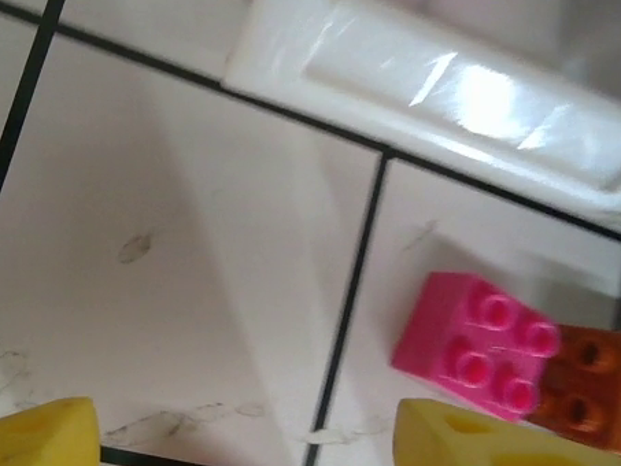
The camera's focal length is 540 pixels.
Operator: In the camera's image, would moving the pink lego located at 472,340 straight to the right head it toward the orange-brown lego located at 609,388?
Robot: yes
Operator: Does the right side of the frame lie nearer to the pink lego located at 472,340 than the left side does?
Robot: yes
